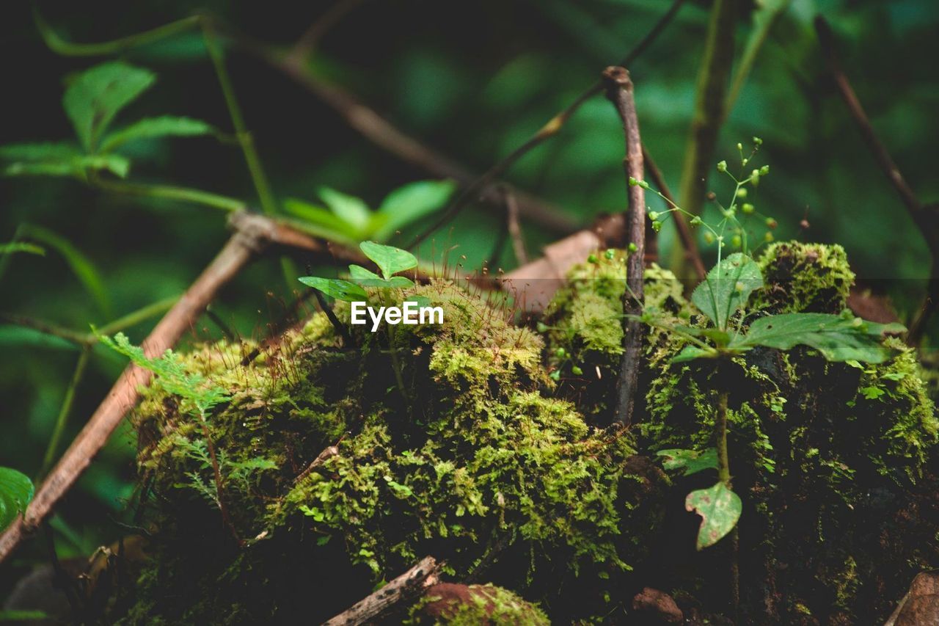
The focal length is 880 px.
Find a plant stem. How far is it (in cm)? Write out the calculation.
Position in the image: (726, 481)
Opposite edges: (720, 393), (735, 615)
Span in pixels = √((735 - 720)² + (615 - 393)²) = 223 px
True span ≈ 6.8 cm
Depth = focal length × true span / span in pixels = 880 × 6.8 / 223 = 26.8 cm
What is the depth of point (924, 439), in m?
0.289
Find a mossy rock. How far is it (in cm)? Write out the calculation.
Position in the image: (381, 472)
Opposite edges: (147, 488), (662, 476)
Span in pixels = √((662 - 147)² + (488 - 476)²) = 515 px
True span ≈ 17.0 cm
Depth = focal length × true span / span in pixels = 880 × 17.0 / 515 = 29.0 cm
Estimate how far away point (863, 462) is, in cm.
28.7
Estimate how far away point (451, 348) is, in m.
0.298
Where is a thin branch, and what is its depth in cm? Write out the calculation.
Position in the image: (634, 240)
Opposite edges: (623, 67), (631, 420)
Span in pixels = √((631 - 623)² + (420 - 67)²) = 353 px
True span ≈ 12.4 cm
Depth = focal length × true span / span in pixels = 880 × 12.4 / 353 = 30.9 cm
